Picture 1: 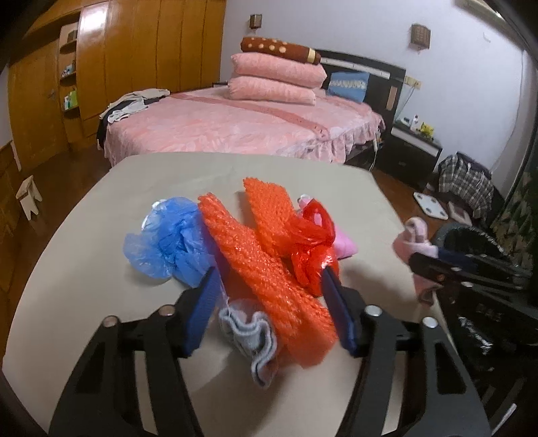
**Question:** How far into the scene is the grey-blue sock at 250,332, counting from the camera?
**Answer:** about 4.1 inches

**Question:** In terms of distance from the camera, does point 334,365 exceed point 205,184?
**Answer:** no

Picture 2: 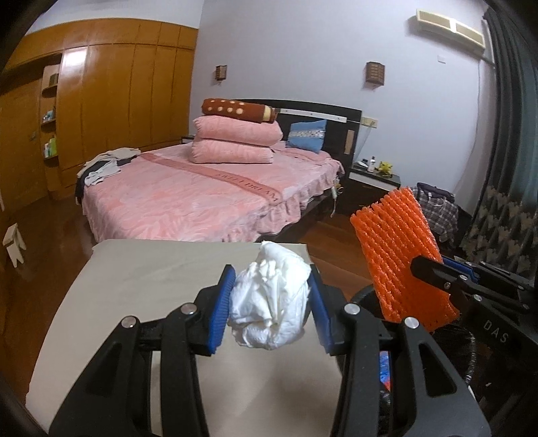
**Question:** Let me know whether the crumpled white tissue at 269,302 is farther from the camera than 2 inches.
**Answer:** yes

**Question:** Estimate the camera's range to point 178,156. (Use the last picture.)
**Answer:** about 62.2 inches

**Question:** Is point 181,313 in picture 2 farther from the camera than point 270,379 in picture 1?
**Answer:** no

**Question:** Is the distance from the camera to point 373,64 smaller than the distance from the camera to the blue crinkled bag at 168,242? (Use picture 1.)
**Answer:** no

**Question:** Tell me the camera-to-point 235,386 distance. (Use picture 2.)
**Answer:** about 8.7 inches

